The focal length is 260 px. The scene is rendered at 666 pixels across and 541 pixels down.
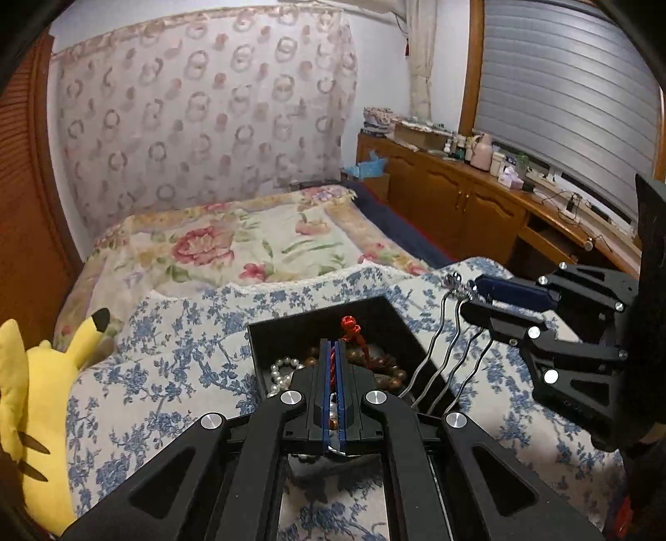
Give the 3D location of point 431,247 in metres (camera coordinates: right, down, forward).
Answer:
(0.393, -0.142, 0.960)

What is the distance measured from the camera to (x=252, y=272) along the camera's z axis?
776 millimetres

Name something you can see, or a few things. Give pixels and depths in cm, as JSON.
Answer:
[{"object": "open black box", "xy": [291, 333], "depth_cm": 21.9}]

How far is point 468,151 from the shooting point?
140.6 cm

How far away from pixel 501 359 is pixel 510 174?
1.33 m

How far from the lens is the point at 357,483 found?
0.15 metres

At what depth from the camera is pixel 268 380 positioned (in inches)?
8.41

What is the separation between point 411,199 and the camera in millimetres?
1648

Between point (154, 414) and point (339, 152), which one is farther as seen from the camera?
point (339, 152)

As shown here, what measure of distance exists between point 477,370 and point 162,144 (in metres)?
1.99

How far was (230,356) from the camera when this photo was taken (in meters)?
0.24

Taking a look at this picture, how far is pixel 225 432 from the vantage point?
0.207 ft

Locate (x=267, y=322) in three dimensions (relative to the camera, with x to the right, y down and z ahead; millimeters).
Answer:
(-53, 32, 203)

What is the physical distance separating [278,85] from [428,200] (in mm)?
1349

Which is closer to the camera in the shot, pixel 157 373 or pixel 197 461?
pixel 197 461

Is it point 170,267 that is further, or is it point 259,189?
point 259,189

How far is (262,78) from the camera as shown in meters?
1.32

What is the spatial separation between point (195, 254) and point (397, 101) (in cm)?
214.1
